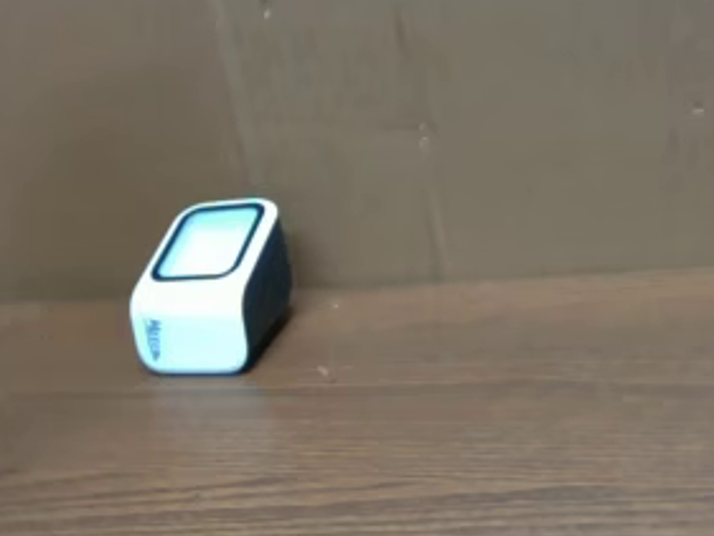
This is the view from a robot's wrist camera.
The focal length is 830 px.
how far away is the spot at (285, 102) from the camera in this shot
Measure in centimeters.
64.0 centimetres

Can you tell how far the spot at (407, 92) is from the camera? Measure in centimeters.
60.7 centimetres

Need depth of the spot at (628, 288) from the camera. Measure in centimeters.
57.7 centimetres

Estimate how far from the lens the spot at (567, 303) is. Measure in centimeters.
57.4 centimetres

